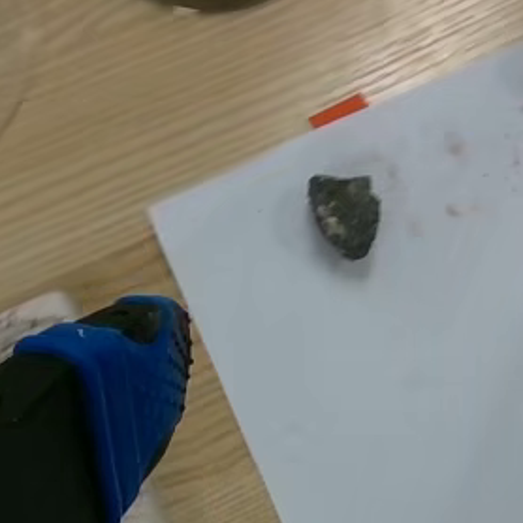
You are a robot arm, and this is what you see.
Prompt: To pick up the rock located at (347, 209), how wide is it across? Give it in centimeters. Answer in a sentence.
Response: Side to side, the width of the rock located at (347, 209) is about 2.0 cm.

